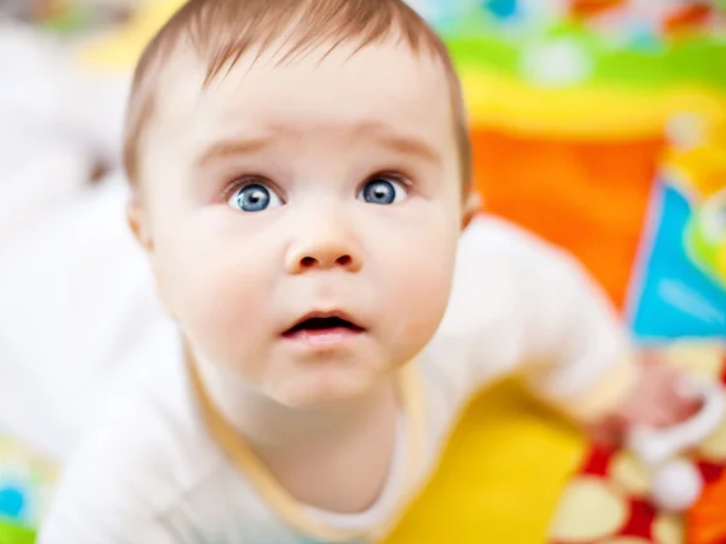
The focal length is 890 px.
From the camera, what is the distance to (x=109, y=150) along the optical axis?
106 cm

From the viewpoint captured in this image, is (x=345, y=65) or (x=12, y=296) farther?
(x=12, y=296)

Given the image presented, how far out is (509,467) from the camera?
0.75 m

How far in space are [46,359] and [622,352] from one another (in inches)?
20.1

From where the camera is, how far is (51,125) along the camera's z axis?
1050 mm

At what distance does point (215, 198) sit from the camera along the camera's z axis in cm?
43

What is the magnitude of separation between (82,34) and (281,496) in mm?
961

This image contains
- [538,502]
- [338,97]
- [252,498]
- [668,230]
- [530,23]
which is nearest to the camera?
[338,97]

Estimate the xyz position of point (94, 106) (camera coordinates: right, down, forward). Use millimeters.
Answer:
(-319, -197, 1056)

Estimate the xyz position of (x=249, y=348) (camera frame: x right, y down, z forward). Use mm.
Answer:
(-53, 36, 416)

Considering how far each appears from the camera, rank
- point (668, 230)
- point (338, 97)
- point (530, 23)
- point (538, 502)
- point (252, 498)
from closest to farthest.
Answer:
point (338, 97), point (252, 498), point (538, 502), point (668, 230), point (530, 23)

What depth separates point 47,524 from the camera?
553 mm

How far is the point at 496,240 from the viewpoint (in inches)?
28.5

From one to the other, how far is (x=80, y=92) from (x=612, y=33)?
2.31 ft

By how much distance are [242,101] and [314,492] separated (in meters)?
0.28

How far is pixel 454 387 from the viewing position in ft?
2.17

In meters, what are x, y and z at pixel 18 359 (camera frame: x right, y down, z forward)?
(-0.32, 0.08, 0.83)

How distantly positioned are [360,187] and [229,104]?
0.07 meters

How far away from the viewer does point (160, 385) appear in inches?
22.7

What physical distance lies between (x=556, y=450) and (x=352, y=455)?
25 cm

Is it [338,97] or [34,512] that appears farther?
[34,512]

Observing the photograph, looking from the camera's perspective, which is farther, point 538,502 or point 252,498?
point 538,502

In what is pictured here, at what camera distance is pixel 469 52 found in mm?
1202
